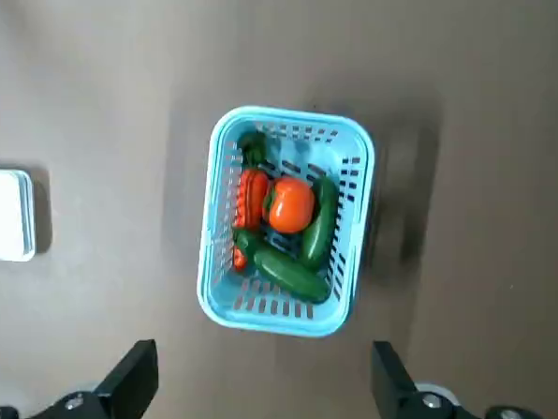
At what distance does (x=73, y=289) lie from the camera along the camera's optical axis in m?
0.62

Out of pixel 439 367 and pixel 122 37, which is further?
pixel 439 367

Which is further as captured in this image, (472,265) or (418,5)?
(472,265)

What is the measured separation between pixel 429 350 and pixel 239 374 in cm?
33.4

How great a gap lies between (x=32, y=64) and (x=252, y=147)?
378 millimetres

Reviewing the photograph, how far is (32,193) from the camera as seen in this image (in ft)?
1.96

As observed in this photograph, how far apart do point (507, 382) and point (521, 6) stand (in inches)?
24.33

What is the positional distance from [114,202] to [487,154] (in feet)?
2.01

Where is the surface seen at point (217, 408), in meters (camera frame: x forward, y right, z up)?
(0.639, -0.109, -0.355)

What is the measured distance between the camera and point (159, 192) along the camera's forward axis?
1.972 ft

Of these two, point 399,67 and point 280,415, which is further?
point 280,415

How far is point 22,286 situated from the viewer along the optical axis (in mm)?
627

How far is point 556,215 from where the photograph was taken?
580 millimetres

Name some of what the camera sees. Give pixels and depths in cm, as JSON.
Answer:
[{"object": "shopping basket", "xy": [352, 170], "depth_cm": 49.3}, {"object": "tomato", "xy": [289, 205], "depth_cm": 51.7}]

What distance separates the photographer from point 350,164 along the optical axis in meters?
0.51

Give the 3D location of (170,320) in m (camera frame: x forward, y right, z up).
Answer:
(0.625, -0.187, -0.191)

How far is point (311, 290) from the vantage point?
517 mm

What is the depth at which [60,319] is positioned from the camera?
632 millimetres
